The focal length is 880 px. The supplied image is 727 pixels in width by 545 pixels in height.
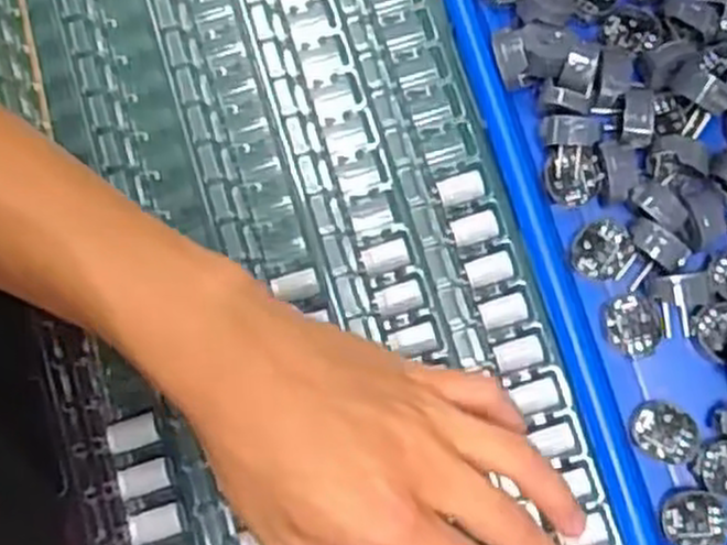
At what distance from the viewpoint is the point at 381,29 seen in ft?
1.385

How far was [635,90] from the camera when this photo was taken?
0.398 meters

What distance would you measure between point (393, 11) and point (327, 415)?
0.210m

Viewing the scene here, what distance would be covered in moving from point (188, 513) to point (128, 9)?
0.774 feet

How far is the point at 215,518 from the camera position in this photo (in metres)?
0.395

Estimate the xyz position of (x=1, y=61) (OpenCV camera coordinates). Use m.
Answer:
(-0.173, -0.102, 0.427)

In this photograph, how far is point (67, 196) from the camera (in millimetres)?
337

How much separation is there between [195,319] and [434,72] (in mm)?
177

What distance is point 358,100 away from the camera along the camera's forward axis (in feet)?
1.352

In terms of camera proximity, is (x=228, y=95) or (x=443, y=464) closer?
(x=443, y=464)

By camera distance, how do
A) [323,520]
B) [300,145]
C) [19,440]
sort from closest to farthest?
[323,520] < [19,440] < [300,145]

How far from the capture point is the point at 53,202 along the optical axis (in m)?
0.333

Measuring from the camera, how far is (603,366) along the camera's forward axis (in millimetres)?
396

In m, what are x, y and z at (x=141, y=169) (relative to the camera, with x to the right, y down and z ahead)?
(-0.103, -0.049, 0.418)

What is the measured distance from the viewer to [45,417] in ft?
1.283

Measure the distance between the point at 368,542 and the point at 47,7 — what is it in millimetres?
293

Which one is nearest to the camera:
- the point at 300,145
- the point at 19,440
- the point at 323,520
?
the point at 323,520

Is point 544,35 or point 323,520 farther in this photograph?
point 544,35

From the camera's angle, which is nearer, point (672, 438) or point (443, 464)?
point (443, 464)

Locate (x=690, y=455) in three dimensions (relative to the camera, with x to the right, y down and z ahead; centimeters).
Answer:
(14.3, 7.9, 38.6)

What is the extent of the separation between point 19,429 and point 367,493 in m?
0.163

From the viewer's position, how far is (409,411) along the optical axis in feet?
1.051

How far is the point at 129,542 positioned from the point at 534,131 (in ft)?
0.846
